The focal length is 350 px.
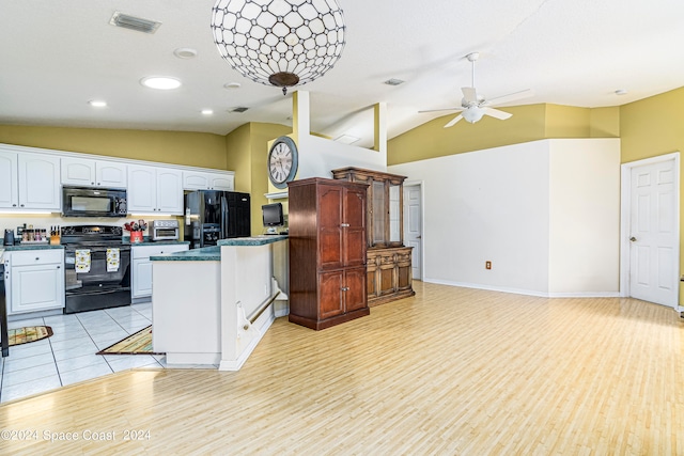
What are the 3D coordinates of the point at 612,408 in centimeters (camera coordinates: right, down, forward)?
(167, 112, 219)

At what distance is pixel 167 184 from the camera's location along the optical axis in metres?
5.49

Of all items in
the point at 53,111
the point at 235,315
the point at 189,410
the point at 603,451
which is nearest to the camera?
the point at 603,451

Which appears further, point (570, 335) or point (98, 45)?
point (570, 335)

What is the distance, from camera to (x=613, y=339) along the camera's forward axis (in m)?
3.48

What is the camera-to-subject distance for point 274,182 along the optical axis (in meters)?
4.92

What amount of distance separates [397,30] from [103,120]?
4045 mm

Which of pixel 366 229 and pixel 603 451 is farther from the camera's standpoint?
pixel 366 229

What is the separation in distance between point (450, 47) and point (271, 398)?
141 inches

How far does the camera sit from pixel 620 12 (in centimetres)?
303

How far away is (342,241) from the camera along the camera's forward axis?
408 centimetres

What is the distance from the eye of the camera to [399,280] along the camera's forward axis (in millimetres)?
5391

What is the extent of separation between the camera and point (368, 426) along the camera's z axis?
6.55 ft

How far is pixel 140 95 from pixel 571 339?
5.26 m

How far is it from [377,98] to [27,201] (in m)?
4.73

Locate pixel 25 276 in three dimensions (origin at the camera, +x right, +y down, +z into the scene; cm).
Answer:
(-372, 57, 416)

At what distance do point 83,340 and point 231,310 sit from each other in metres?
1.83

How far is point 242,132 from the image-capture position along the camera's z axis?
5895 millimetres

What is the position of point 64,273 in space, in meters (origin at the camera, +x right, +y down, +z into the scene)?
(-3.47, 0.57, 4.42)

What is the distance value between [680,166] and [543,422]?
4475 millimetres

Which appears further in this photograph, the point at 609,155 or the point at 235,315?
the point at 609,155

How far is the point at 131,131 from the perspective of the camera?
5.39 metres

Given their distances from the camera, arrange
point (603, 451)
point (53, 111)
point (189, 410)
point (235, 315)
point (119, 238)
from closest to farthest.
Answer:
point (603, 451) → point (189, 410) → point (235, 315) → point (53, 111) → point (119, 238)
